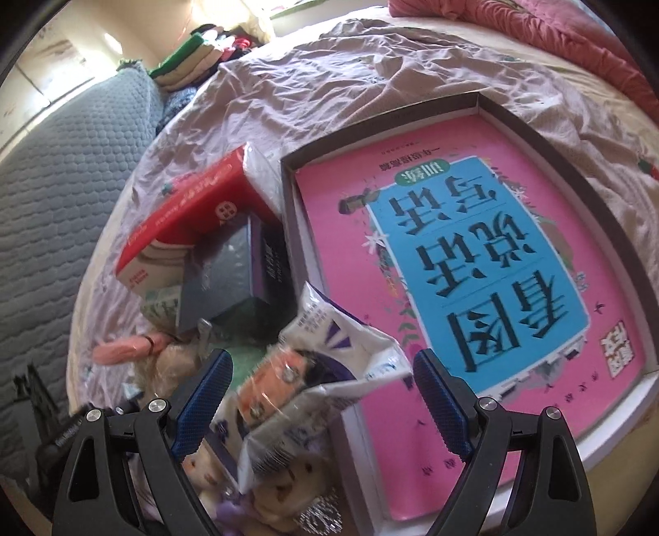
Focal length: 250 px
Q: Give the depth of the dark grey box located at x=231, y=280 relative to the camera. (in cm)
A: 13.9
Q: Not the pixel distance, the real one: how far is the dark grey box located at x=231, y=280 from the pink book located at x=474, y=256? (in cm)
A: 15.2
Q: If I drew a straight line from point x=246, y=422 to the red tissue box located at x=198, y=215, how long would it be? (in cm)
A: 14.4
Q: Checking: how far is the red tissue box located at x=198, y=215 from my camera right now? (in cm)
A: 16.7
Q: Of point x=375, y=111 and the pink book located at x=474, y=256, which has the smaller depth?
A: pink book located at x=474, y=256
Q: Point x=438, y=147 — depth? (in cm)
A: 19.1
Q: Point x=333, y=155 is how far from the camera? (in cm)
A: 22.2
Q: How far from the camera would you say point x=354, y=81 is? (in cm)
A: 31.6
